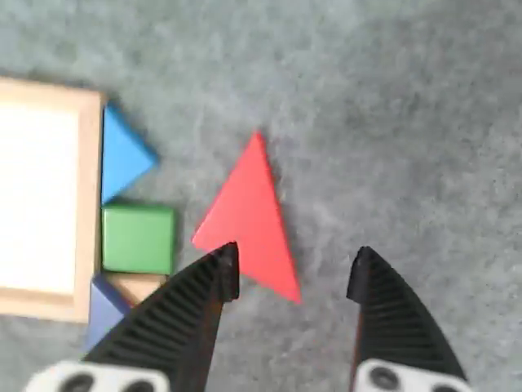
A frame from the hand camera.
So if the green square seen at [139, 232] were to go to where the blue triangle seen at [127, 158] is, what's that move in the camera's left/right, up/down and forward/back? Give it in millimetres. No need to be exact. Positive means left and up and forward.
(2, 37, -11)

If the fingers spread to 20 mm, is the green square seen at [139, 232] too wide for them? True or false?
true

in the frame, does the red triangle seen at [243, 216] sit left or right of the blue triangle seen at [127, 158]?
right

